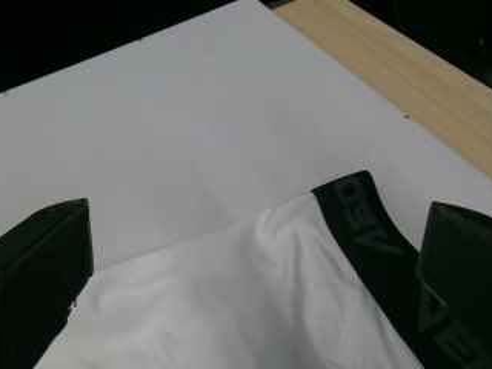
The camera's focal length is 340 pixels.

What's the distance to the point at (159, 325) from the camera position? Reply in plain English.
In this image, the depth of the point at (159, 325) is roughly 16.4 cm.
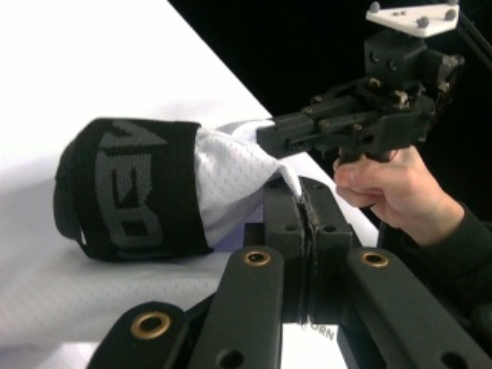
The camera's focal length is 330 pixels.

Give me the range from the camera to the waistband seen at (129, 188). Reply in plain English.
The distance from the camera to the waistband seen at (129, 188) comes out to 13.4 cm.
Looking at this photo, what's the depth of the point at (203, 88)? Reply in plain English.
The point at (203, 88) appears at a camera distance of 37.6 cm.
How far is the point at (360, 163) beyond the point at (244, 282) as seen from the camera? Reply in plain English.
Depth-wise, the point at (360, 163) exceeds the point at (244, 282) by 20.5 cm.
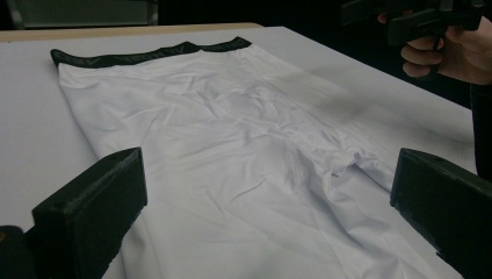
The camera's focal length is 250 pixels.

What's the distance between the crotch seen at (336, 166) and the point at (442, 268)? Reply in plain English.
In the real scene, the crotch seen at (336, 166) and the point at (442, 268) are separated by 11.2 cm, point to point.
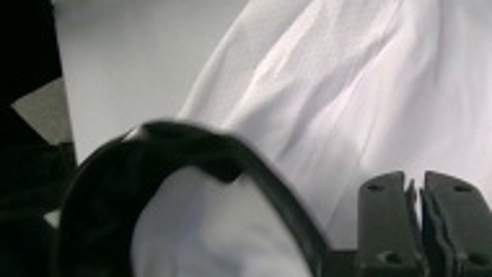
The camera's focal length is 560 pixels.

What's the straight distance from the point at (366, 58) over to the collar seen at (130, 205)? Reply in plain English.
The vector from the point at (366, 58) to the collar seen at (130, 205) has a length of 9.3 cm.
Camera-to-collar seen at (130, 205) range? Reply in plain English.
The collar seen at (130, 205) lies at roughly 19.0 cm from the camera.
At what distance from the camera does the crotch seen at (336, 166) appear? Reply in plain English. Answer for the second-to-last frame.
Along the camera's viewing axis, the crotch seen at (336, 166) is 24.0 cm out.
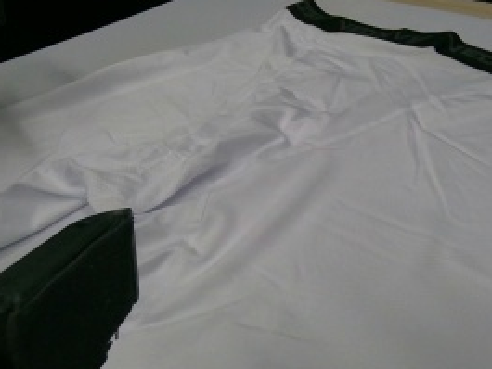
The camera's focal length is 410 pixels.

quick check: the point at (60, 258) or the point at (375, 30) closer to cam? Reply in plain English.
Comparing the point at (60, 258) and the point at (375, 30), the smaller distance from the camera belongs to the point at (60, 258).
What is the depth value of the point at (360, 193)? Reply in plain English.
From the lens, the point at (360, 193) is about 22.2 cm away.
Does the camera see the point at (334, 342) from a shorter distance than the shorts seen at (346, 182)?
yes
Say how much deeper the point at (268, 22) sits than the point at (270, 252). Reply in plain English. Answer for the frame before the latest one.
The distance from the camera to the point at (268, 22) exceeds that to the point at (270, 252) by 2.9 cm.
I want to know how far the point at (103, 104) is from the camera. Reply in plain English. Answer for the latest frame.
The point at (103, 104) is at a depth of 38.1 cm.
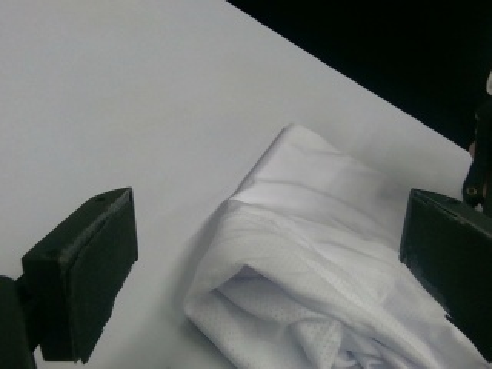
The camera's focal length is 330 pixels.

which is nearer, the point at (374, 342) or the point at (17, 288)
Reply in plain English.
In the comparison between the point at (374, 342) and the point at (17, 288), the closer to the camera is the point at (17, 288).
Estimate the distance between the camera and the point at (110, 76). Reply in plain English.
The point at (110, 76) has a depth from the camera of 26.8 cm.
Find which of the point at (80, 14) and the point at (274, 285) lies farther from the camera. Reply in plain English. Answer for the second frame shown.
Given the point at (80, 14) and the point at (274, 285), the farther one from the lens is the point at (80, 14).
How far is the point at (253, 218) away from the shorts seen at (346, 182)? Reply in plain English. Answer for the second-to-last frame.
Straight-line distance, the point at (253, 218) to the shorts seen at (346, 182): 5.8 cm.
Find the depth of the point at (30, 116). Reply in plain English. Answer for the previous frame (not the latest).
The depth of the point at (30, 116) is 38.9 cm.
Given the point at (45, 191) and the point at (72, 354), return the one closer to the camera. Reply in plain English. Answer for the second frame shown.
Of the point at (45, 191) and the point at (72, 354), the shallower in depth is the point at (72, 354).
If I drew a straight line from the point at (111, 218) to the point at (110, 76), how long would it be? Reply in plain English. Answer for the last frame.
The segment joining the point at (111, 218) and the point at (110, 76) has a length of 22.4 cm.
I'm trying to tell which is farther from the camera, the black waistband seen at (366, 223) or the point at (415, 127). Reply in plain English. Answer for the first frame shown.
Of the black waistband seen at (366, 223) and the point at (415, 127), the more distant from the viewpoint is the point at (415, 127).
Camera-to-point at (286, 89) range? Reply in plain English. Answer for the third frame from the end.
The distance from the camera to the point at (286, 89) is 20.4 cm.
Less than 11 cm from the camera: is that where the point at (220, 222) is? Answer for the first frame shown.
no
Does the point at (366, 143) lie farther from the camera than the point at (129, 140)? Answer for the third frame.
yes
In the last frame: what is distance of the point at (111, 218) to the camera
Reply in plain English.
The distance from the camera to the point at (111, 218) comes out to 8.1 cm.
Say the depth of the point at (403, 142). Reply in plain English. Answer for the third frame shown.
The distance between the lens and the point at (403, 142) is 33.8 cm.
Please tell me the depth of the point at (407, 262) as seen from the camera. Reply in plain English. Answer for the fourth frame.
The picture puts the point at (407, 262) at a depth of 7.3 cm.
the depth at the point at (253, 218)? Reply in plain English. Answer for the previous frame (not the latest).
Seen from the camera, the point at (253, 218) lies at a depth of 22.5 cm.
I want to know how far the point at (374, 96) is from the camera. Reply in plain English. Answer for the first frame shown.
The distance from the camera to the point at (374, 96) is 25.3 cm.
